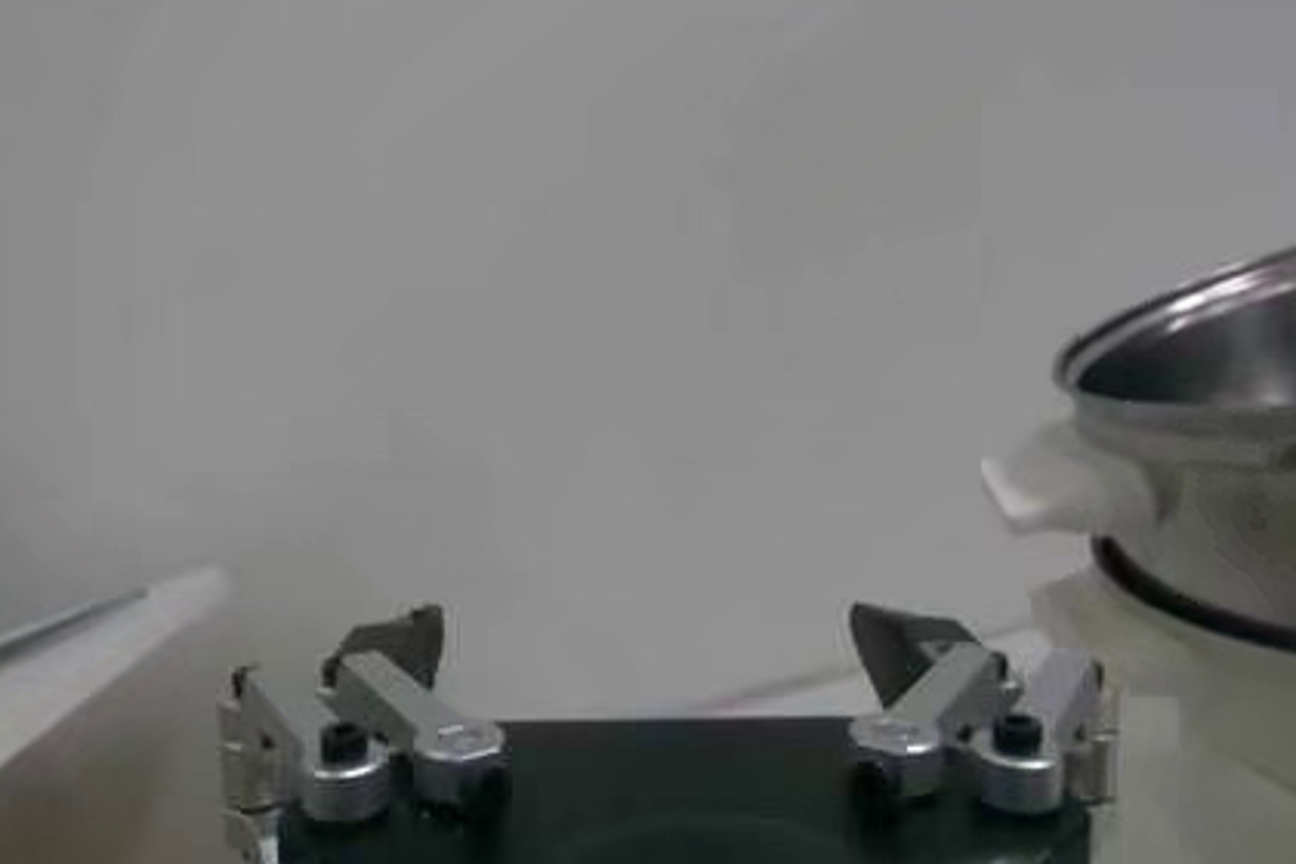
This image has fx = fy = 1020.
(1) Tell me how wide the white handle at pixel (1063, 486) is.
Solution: 56mm
